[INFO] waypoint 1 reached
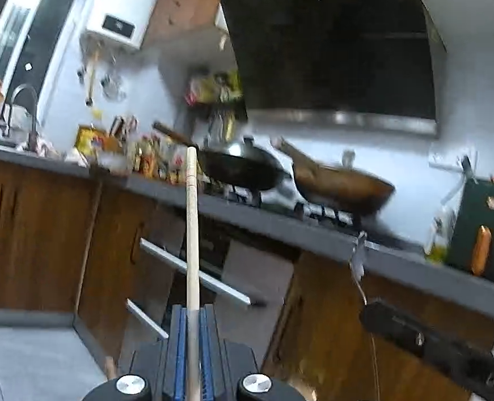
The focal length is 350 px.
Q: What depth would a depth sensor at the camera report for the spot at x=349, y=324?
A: About 59.7 cm.
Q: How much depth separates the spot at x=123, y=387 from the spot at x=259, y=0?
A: About 119.0 cm.
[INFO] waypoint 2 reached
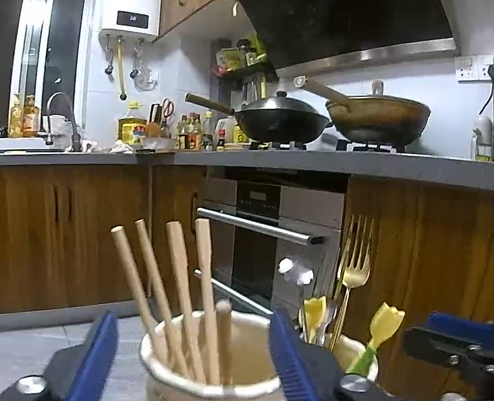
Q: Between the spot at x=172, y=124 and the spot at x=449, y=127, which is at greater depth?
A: The spot at x=172, y=124.
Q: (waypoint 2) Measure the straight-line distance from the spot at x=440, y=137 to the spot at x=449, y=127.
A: About 4.9 cm.
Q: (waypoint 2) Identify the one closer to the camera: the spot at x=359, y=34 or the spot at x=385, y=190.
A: The spot at x=385, y=190.
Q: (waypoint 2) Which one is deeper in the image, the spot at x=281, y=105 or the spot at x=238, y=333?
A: The spot at x=281, y=105.
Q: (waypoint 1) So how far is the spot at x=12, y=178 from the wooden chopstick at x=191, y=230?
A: About 135.8 cm.
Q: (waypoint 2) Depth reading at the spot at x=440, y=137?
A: About 104.1 cm.
